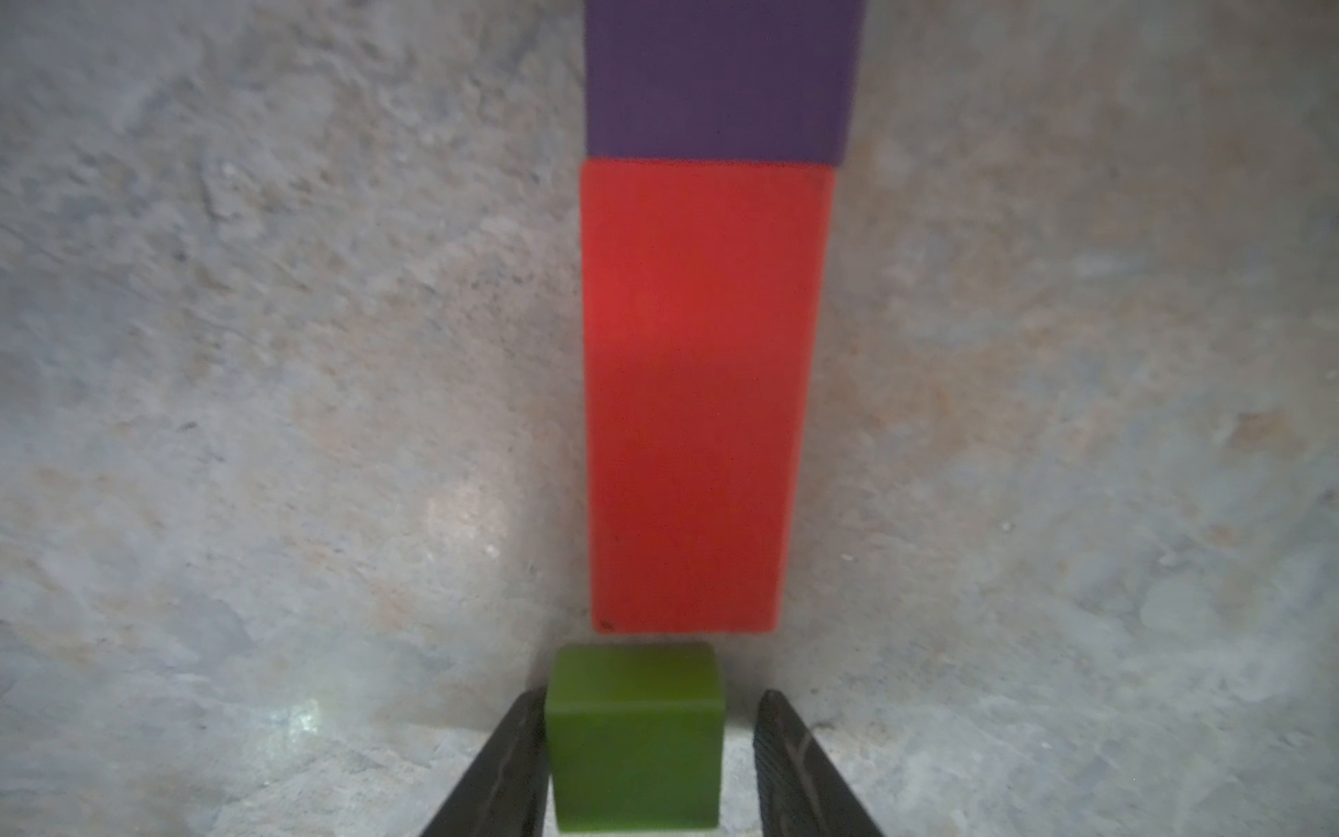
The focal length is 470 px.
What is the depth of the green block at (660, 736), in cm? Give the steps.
Physical span ≈ 3.0 cm
Edge pixels: (546, 739), (722, 735)
Span in the image = sqrt((722 - 546)^2 + (739 - 735)^2) = 176 px
Distance = focal length * physical span / span in the image = 470 * 3.0 / 176 = 8.0 cm
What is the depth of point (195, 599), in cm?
9.0
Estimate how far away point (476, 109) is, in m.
0.066
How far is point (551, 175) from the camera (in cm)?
6.9
